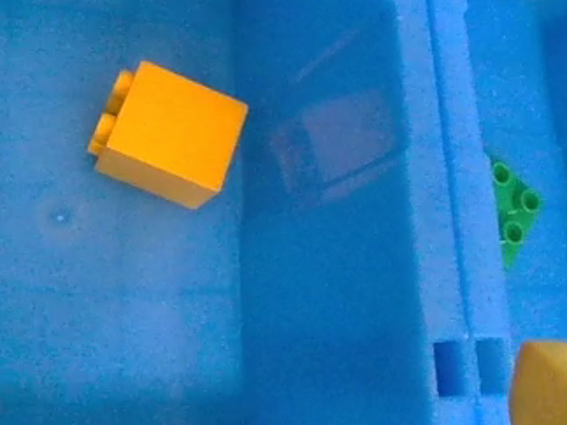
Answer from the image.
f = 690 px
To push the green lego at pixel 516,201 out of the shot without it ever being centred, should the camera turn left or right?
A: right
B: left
B
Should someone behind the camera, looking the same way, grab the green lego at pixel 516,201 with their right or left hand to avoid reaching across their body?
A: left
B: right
B
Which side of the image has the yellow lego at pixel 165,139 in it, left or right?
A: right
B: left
B
